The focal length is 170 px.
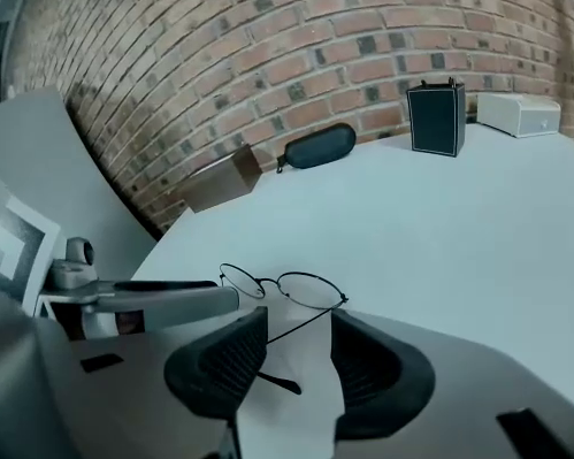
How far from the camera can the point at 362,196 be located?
0.777ft

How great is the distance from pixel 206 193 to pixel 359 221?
0.376 m

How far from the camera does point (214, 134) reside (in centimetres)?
43.5

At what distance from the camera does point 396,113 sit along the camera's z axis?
339 mm

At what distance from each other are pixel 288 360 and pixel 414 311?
0.107 meters

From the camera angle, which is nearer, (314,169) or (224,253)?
(224,253)

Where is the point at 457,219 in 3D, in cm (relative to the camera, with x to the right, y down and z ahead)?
(18.6, -1.0, 14.2)

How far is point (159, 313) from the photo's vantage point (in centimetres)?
8.5

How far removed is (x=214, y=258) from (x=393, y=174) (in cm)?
32.2

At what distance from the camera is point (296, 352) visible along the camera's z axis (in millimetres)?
125

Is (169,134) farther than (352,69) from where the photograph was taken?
Yes

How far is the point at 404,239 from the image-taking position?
158mm

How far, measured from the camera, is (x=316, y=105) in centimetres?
36.2

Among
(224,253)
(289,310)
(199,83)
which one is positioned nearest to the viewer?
(289,310)

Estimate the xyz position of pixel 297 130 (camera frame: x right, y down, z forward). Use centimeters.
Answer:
(2.5, -25.6, 41.0)

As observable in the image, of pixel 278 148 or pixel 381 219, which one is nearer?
pixel 381 219

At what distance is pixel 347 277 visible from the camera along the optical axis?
157 millimetres

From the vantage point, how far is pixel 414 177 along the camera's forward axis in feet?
0.717

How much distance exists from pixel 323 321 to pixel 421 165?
11.25 inches

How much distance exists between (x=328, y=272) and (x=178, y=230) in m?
0.424

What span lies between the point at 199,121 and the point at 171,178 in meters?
0.246

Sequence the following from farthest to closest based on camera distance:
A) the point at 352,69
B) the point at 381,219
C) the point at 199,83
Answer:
the point at 199,83, the point at 352,69, the point at 381,219

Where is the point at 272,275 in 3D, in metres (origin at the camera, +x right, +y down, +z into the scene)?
(-0.017, 0.053, 0.197)
